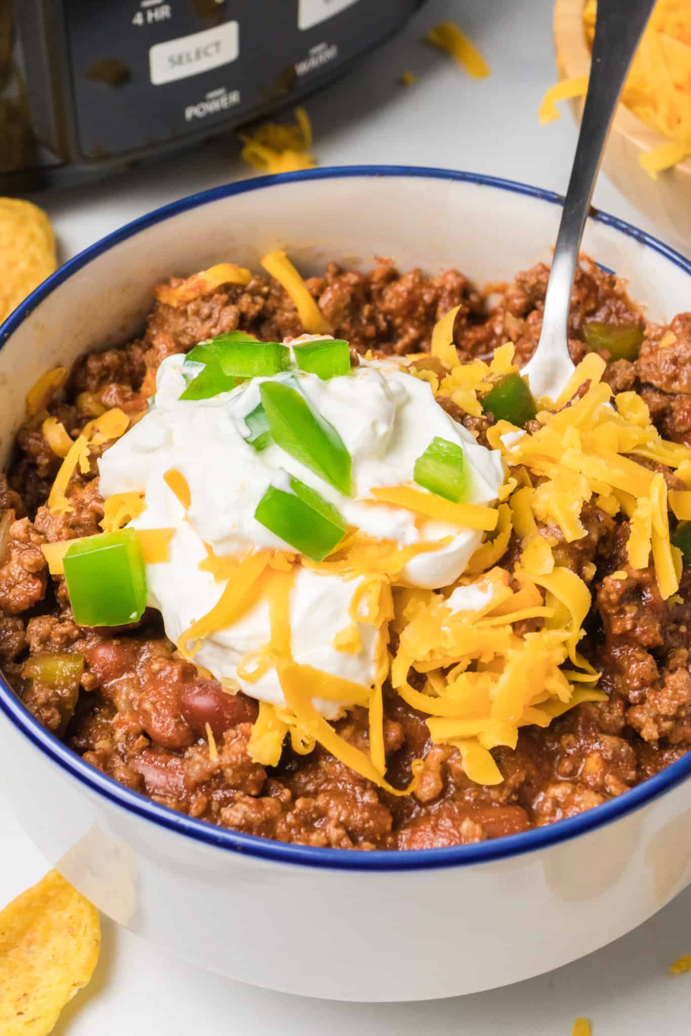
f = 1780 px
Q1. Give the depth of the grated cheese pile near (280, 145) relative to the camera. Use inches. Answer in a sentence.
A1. Its depth is about 19.6 inches.

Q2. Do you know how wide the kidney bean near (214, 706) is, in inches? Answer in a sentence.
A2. I'd say 0.4 inches.

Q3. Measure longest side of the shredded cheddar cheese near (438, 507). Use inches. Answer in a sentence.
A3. It measures roughly 0.9 inches.

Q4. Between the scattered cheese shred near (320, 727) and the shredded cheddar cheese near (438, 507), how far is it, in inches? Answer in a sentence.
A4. It comes to 1.8 inches.

